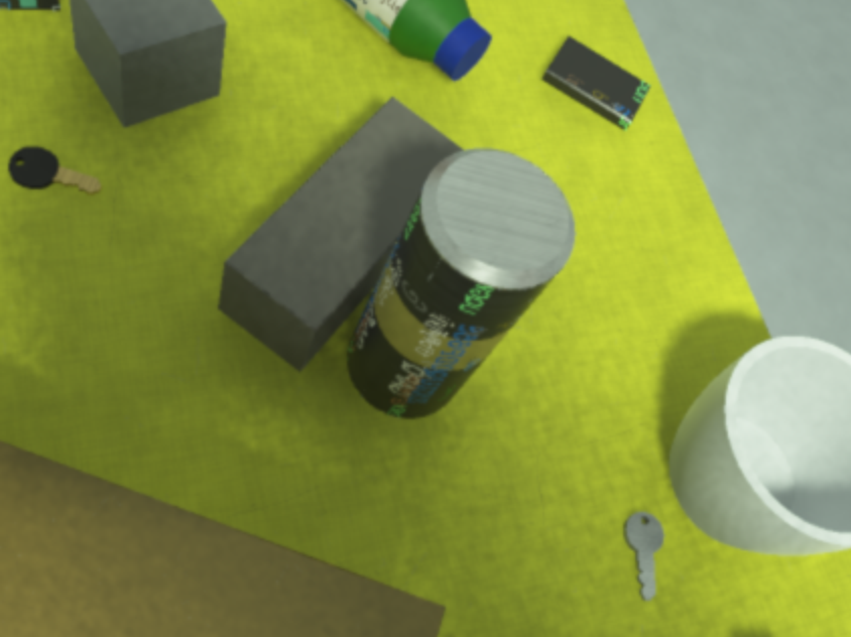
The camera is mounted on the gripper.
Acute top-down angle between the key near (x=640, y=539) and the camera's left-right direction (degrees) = 77
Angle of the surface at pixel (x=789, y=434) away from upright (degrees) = 17
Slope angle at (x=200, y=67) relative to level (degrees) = 90
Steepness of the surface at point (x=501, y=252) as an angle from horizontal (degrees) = 0
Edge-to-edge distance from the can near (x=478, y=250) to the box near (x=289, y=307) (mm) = 7
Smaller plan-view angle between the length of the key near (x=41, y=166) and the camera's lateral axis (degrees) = 3
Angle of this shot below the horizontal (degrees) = 60
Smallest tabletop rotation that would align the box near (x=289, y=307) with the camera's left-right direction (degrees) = 55
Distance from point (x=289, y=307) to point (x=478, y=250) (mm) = 103
